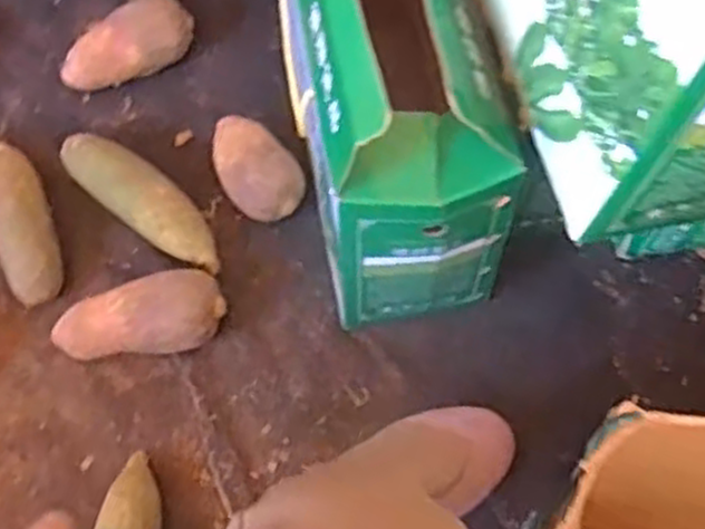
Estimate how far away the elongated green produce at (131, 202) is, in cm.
87.0
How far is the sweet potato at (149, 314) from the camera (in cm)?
80.7
